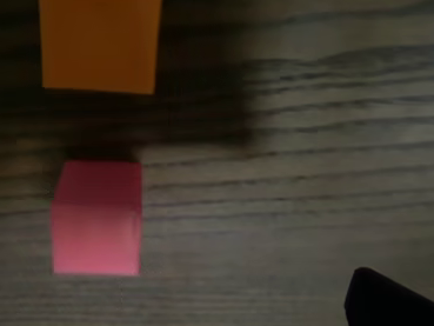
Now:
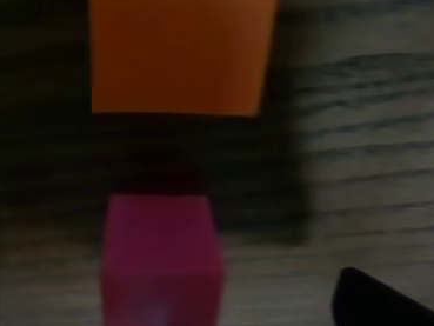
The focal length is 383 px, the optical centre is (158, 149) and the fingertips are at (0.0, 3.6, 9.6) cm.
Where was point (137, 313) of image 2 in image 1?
[78, 242]
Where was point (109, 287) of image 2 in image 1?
[57, 220]
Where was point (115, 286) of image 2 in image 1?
[61, 219]
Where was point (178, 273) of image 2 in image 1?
[107, 210]
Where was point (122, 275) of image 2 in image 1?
[67, 212]
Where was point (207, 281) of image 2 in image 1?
[129, 216]
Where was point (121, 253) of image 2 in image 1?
[67, 197]
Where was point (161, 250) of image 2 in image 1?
[97, 196]
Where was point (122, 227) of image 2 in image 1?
[71, 181]
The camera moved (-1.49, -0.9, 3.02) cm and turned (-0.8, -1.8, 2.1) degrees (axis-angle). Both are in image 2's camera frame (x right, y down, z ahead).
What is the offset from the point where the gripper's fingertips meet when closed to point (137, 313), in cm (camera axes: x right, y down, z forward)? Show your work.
Match in image 1: (78, 242)
Lens distortion: small
With the camera's turn undone = (78, 242) rotated by (0.8, 1.8, -2.1) degrees = (94, 238)
Disparity in y = 238 - 313 = -75 px
Pixels from centre = 238 - 149 = 89 px
Depth = (focal length * move down - pixels from centre * move ahead) / disparity = (383 * (-0.9) - 89 * 3.02) / (-75) = (-344.7 - 268.78) / (-75) = -613.48 / (-75) = 8.2 cm
Right of the camera = (x - centre x) * depth / focal length = (137 - 158) * 8.2 / 383 = -0.4 cm
Down from the camera = (y - centre y) * depth / focal length = (313 - 149) * 8.2 / 383 = 3.5 cm
From the fingertips = (right, down, depth) - fingertips = (-0.4, 3.5, 8.2) - (0.0, 3.6, 9.6) = (-0.4, -0.1, -1.4) cm
Between the fingers? yes
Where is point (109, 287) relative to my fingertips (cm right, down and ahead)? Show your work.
Match in image 1: (57, 220)
Lens distortion: small
With the camera's turn undone = (57, 220) rotated by (0.8, 1.8, -2.1) degrees = (73, 217)
Disparity in y = 217 - 287 = -70 px
Pixels from centre = 217 - 149 = 68 px
Depth = (focal length * move down - pixels from centre * move ahead) / disparity = (383 * (-0.9) - 68 * 3.02) / (-70) = (-344.7 - 205.36) / (-70) = -550.06 / (-70) = 7.9 cm
Right of the camera = (x - centre x) * depth / focal length = (109 - 158) * 7.9 / 383 = -1.0 cm
Down from the camera = (y - centre y) * depth / focal length = (287 - 149) * 7.9 / 383 = 2.8 cm
From the fingertips = (right, down, depth) - fingertips = (-1.0, 2.8, 7.9) - (0.0, 3.6, 9.6) = (-1.0, -0.8, -1.7) cm
Between the fingers? maybe
